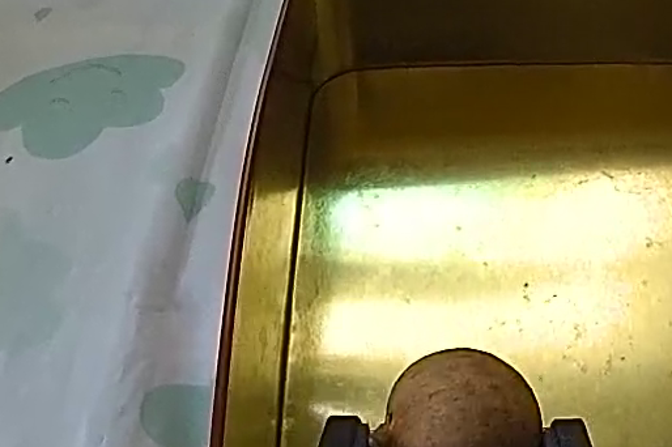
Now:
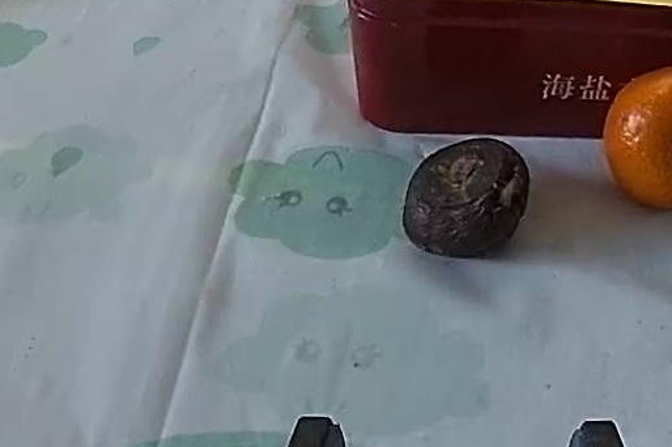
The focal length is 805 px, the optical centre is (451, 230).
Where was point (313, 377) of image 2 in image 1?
out of view
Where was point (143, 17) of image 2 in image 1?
out of view
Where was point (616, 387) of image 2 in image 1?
out of view
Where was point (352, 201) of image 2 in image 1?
out of view
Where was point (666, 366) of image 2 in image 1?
out of view
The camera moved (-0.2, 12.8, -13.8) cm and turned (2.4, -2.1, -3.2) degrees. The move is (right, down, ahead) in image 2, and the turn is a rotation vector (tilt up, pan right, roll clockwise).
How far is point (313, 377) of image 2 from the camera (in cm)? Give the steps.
Same point in image 1: out of view, so can't triangulate
Depth by eye ≈ 19.9 cm
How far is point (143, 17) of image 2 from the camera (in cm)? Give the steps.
Same point in image 1: out of view, so can't triangulate
Depth by eye ≈ 30.5 cm
